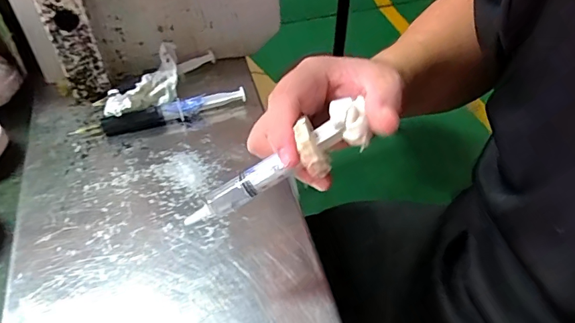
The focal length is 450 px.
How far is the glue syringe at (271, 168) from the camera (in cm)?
26.8
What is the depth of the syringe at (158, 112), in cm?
46.5
